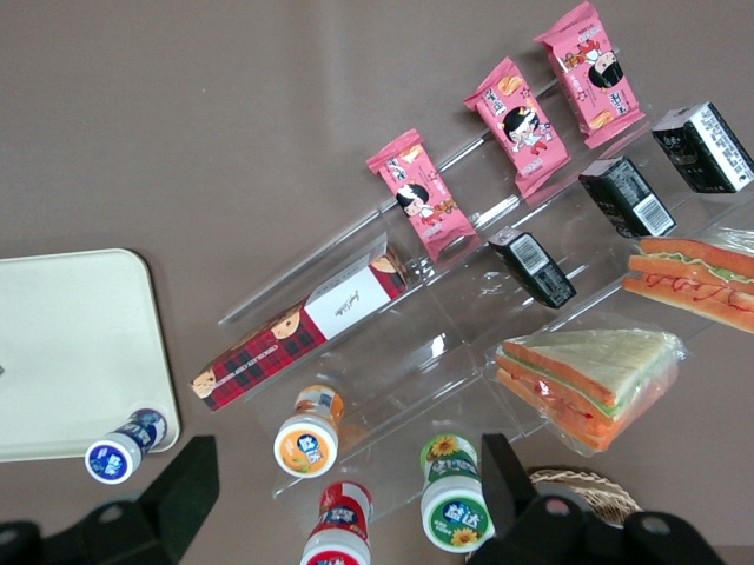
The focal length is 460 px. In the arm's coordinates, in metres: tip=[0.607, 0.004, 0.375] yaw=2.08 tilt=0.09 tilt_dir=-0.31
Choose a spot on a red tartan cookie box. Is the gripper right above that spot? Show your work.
Red tartan cookie box: pixel (372, 281)
Spot straight below the gripper: (392, 283)
Error right in the picture ≈ -0.018 m
Error up in the picture ≈ 0.002 m
Picture right, in the arm's axes = (cos(yaw), sin(yaw)) = (cos(2.08), sin(2.08)) = (-0.487, 0.873)
Picture up, in the arm's axes = (-sin(yaw), cos(yaw)) = (-0.873, -0.487)
Move = error right * picture right + error up * picture up = -0.018 * (-0.487, 0.873) + 0.002 * (-0.873, -0.487) = (0.007, -0.017) m
New position = tip + move = (0.607, 0.004) + (0.007, -0.017) = (0.614, -0.013) m
Length of the move = sqrt(0.007^2 + (-0.017)^2) = 0.018 m
Lined up (within 0.02 m)? 0.018 < 0.02, so yes
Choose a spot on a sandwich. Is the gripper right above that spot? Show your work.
Sandwich: pixel (702, 277)
Spot straight below the gripper: (392, 283)
Error right in the picture ≈ 0.222 m
Error up in the picture ≈ 0.020 m
Picture right, in the arm's axes = (cos(yaw), sin(yaw)) = (cos(2.08), sin(2.08)) = (-0.487, 0.873)
Picture up, in the arm's axes = (-sin(yaw), cos(yaw)) = (-0.873, -0.487)
Move = error right * picture right + error up * picture up = 0.222 * (-0.487, 0.873) + 0.020 * (-0.873, -0.487) = (-0.126, 0.184) m
New position = tip + move = (0.607, 0.004) + (-0.126, 0.184) = (0.481, 0.188) m
Length of the move = sqrt((-0.126)^2 + 0.184^2) = 0.223 m
Lined up (within 0.02 m)? 0.223 >= 0.02, so no
